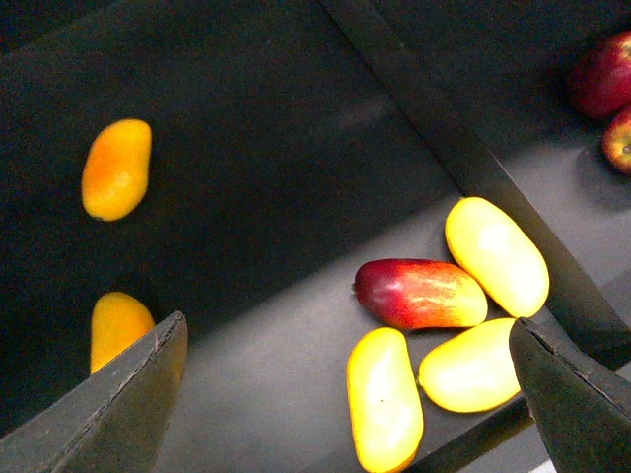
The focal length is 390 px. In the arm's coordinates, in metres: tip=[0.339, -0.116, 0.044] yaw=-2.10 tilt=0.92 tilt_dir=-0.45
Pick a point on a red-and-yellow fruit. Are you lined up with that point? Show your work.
Red-and-yellow fruit: pixel (419, 294)
Where the gripper would land if lowered vertically: (351, 379)
Offset right in the picture ≈ 0.057 m
Offset up in the picture ≈ 0.067 m
Picture right, in the arm's axes = (cos(yaw), sin(yaw)) = (cos(-2.10), sin(-2.10)) = (-0.505, -0.863)
Picture up, in the arm's axes = (-sin(yaw), cos(yaw)) = (0.863, -0.505)
Move = offset right · picture right + offset up · picture up = 0.057 · (-0.505, -0.863) + 0.067 · (0.863, -0.505) = (0.029, -0.083) m
Target = tip + move = (0.339, -0.116) + (0.029, -0.083) = (0.368, -0.199) m
Length of the move = √(0.029² + (-0.083)²) = 0.088 m
Lined up (within 0.02 m)? 0.088 ≥ 0.02, so no
